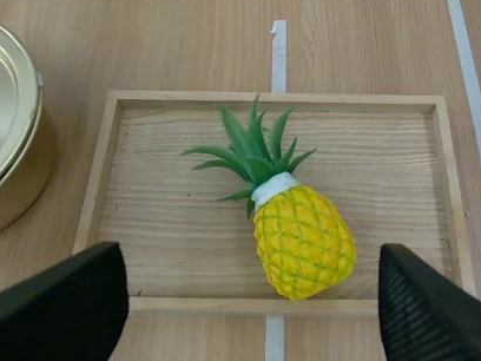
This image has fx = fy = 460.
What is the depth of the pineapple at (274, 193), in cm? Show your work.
True size ≈ 13.2 cm
Edges: (223, 106), (330, 287)
Apparent size = √((330 − 223)² + (287 − 106)²) = 210 px
Distance from the camera = focal length × true size ÷ apparent size = 460 × 13.2 ÷ 210 = 28.9 cm
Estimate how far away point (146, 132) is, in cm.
35.6
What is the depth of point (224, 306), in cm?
28.7
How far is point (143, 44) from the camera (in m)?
0.406
